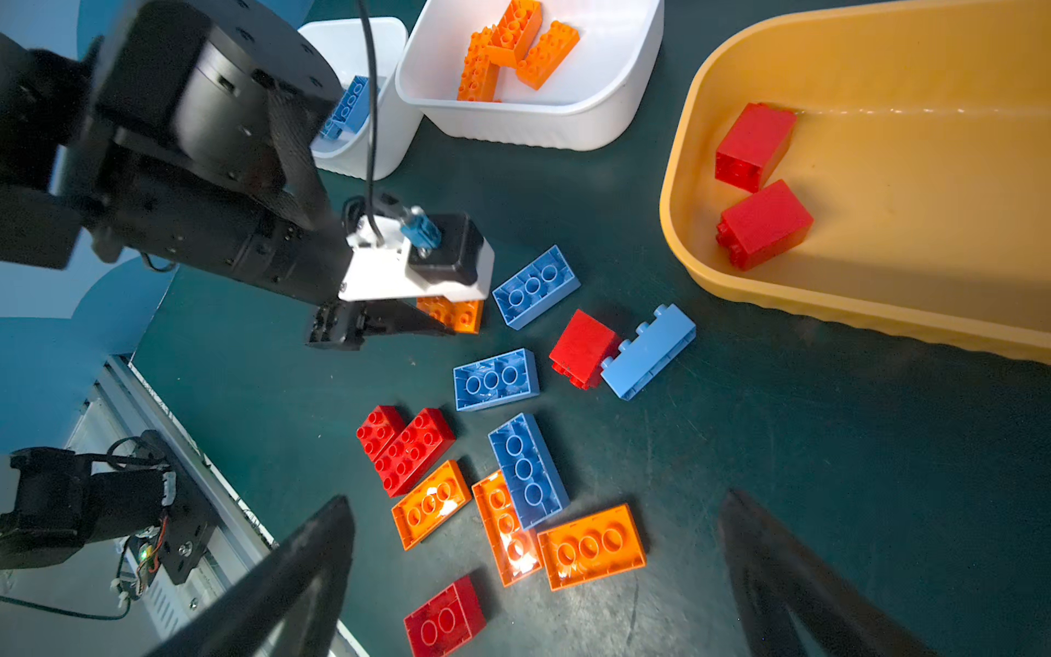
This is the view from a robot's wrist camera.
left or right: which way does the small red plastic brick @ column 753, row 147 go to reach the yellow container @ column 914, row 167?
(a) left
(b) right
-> b
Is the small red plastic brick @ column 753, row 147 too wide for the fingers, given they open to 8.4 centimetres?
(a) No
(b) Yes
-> a
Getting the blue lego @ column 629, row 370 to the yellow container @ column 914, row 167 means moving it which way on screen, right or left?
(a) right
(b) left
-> a
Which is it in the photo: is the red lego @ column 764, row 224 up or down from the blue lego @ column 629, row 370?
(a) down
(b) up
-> b
